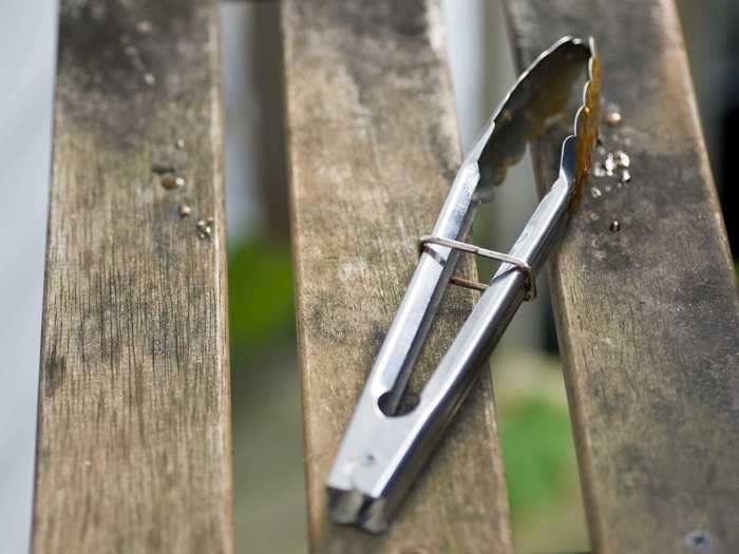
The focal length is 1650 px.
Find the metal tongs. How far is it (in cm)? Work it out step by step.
Pixel: (487, 164)
Opposite edges: (347, 522), (588, 41)
Apparent span = sqrt((588 - 347)^2 + (522 - 41)^2) = 538 px
Actual span: about 21.5 cm
Distance = focal length * actual span / apparent span = 1650 * 21.5 / 538 = 65.9 cm
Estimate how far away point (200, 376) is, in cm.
66.4
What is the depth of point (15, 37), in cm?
96.7
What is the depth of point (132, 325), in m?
0.679
